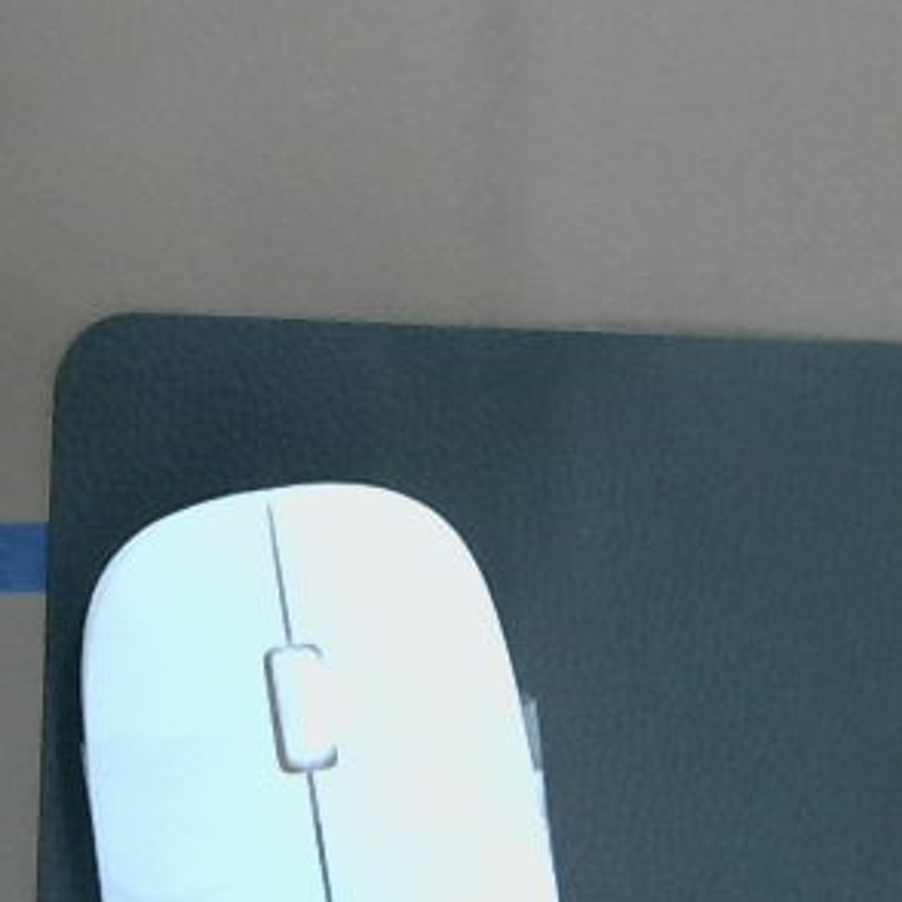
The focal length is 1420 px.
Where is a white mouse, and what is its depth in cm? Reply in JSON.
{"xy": [326, 875], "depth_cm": 19.4}
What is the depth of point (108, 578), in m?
0.197
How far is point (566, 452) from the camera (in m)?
0.202
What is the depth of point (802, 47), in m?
0.203
